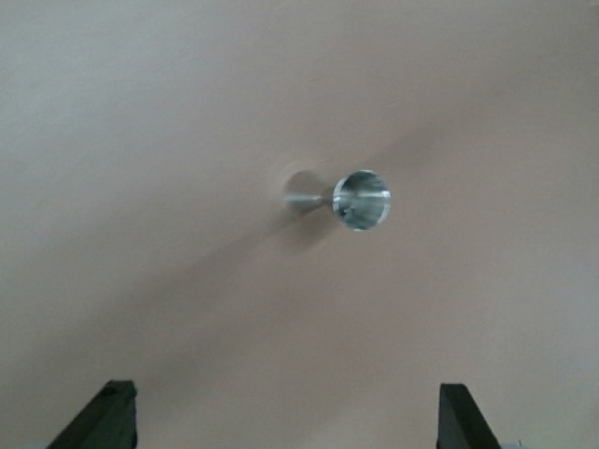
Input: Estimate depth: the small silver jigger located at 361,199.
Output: The small silver jigger located at 361,199 sits about 0.410 m away.
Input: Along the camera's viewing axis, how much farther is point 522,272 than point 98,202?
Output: About 0.199 m.
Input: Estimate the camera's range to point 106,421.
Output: Looks like 0.137 m.
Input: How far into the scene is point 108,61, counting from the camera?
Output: Somewhere near 0.417 m.
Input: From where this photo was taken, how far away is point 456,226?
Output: I'd estimate 0.577 m.
